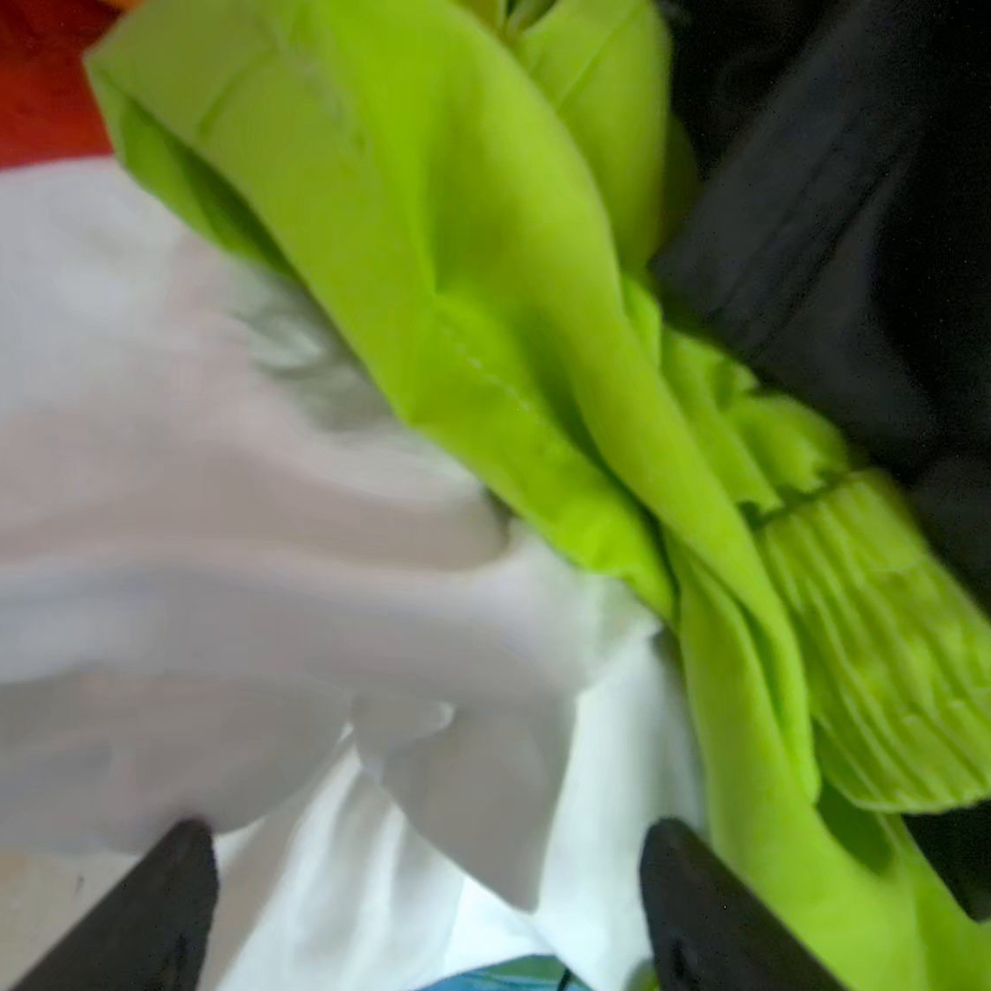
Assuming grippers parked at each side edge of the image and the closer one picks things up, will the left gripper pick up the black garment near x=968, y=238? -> No
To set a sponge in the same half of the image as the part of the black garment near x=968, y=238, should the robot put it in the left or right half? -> Right
